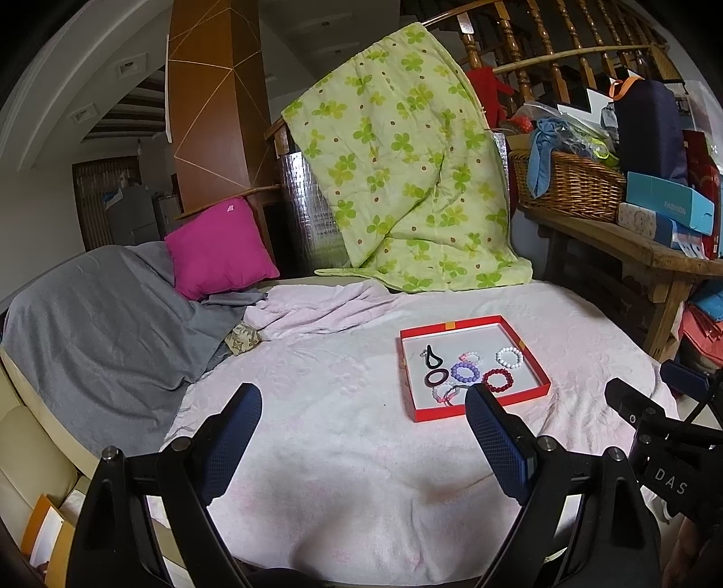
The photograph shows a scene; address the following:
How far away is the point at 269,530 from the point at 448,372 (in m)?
0.429

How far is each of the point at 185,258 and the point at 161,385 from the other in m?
0.492

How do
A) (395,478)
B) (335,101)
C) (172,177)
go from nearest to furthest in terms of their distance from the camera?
(395,478), (335,101), (172,177)

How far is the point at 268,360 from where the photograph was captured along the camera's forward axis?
2.289ft

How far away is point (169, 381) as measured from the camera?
0.606 meters

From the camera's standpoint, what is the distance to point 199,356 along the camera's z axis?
70.2 centimetres

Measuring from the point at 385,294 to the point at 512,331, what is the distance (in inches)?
17.47

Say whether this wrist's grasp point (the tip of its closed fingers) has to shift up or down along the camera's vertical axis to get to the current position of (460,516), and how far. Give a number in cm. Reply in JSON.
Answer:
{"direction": "down", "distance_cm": 24.3}

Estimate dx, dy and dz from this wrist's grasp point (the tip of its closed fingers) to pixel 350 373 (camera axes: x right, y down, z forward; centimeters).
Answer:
(-2.2, 10.5, 46.6)

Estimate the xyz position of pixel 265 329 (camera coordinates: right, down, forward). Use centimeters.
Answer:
(-30.3, 6.2, 83.9)

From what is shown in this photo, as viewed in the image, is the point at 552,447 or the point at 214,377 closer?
the point at 552,447

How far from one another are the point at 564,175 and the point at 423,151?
569 millimetres

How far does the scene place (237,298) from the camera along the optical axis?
0.892m

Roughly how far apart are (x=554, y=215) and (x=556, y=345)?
21.29 inches

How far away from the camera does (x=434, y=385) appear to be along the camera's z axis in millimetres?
508

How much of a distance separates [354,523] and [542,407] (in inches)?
14.54

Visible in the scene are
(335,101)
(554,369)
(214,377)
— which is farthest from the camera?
(335,101)

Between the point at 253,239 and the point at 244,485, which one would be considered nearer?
the point at 244,485

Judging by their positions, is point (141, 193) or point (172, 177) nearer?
point (141, 193)

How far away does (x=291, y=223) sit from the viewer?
1.234 meters

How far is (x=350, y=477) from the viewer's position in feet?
1.209

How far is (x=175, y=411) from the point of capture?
21.54 inches

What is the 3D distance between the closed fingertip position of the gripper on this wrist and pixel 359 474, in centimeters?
32.3

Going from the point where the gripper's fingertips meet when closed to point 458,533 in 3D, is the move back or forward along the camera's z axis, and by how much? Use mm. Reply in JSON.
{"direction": "forward", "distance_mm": 127}

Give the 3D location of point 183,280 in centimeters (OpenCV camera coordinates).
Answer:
(-62.0, -10.3, 82.2)

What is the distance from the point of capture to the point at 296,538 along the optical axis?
11.01 inches

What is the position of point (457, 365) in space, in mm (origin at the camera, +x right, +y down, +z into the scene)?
(199, 116, 544)
